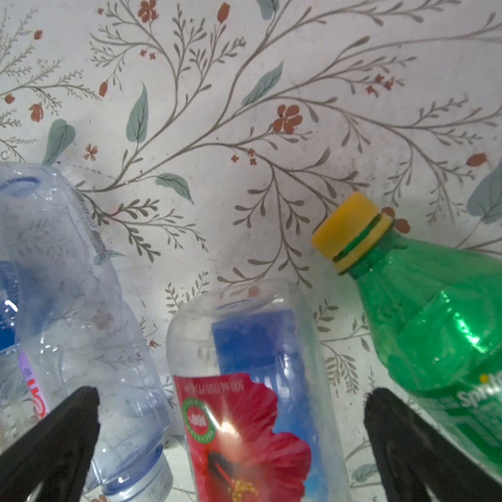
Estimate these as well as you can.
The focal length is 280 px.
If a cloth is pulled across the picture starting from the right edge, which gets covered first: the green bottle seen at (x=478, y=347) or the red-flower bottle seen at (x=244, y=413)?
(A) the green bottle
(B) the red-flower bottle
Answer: A
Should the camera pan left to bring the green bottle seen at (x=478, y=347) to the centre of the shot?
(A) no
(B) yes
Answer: A
